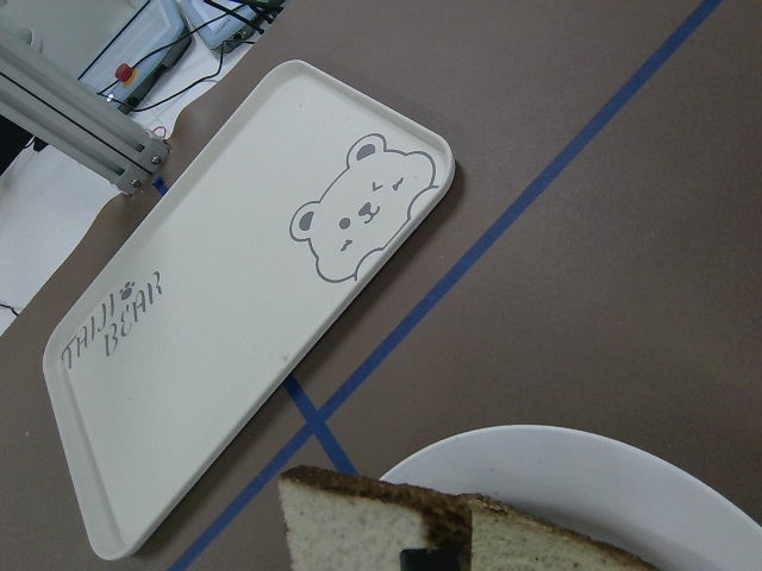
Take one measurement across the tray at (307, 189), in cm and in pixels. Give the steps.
Actual size ≈ 38.7 cm
Edges: (69, 467), (380, 105)
Size in the image = √((380 − 69)² + (467 − 105)²) = 477 px
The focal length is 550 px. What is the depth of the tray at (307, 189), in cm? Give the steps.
Distance = focal length × actual size ÷ size in the image = 550 × 38.7 ÷ 477 = 44.6 cm
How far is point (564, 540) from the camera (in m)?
0.206
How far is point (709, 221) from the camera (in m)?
0.277
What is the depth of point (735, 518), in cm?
19.2
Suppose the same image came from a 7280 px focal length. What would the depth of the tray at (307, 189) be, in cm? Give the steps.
Distance = focal length × actual size ÷ size in the image = 7280 × 38.7 ÷ 477 = 590.6 cm
